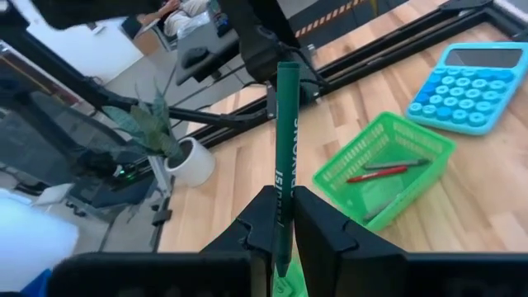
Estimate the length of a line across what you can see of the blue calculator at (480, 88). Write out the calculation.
Actual size ≈ 12.3 cm
Opposite edges: (438, 61), (506, 105)
Apparent size = √((506 − 438)² + (105 − 61)²) = 81 px
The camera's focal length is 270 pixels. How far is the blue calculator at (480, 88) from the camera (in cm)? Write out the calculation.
Depth = focal length × actual size ÷ apparent size = 270 × 12.3 ÷ 81 = 41.0 cm
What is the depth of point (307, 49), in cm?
68.2
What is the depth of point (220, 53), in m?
0.889
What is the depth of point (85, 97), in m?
0.563
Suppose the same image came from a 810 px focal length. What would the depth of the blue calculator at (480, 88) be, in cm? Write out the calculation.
Depth = focal length × actual size ÷ apparent size = 810 × 12.3 ÷ 81 = 123.0 cm
